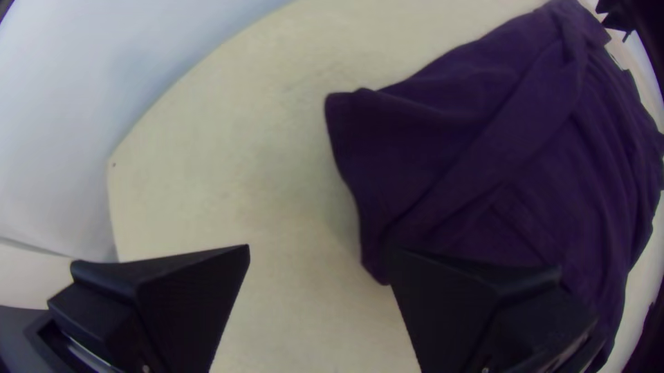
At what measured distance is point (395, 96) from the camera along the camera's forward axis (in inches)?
6.02

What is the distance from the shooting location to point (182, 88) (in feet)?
0.794

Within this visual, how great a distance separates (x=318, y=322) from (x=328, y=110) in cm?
14.8

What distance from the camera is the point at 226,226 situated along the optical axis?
181mm

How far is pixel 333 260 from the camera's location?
15.5 centimetres

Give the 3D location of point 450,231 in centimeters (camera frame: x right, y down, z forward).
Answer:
(8.4, 2.5, 13.0)

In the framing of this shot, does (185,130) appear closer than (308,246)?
No

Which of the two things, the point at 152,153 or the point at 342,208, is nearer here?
the point at 342,208

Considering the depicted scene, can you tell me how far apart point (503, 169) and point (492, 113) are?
0.166 ft

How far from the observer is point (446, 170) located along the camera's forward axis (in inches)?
5.35

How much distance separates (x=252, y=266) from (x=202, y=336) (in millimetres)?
104

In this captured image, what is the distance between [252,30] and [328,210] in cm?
24.0

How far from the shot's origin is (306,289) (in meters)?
0.154

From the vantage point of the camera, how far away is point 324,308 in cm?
14.8

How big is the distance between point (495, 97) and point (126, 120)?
0.445m

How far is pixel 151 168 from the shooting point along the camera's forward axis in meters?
0.223

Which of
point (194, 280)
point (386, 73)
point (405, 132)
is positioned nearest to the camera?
point (194, 280)

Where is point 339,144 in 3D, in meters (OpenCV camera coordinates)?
(0.017, -0.032, 0.157)

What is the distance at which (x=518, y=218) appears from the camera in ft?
0.373

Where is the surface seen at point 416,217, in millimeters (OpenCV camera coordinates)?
(60, 16, 133)

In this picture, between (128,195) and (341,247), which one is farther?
(128,195)

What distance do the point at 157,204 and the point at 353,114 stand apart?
208 millimetres

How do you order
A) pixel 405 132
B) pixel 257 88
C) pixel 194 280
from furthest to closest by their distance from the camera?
pixel 257 88 → pixel 405 132 → pixel 194 280
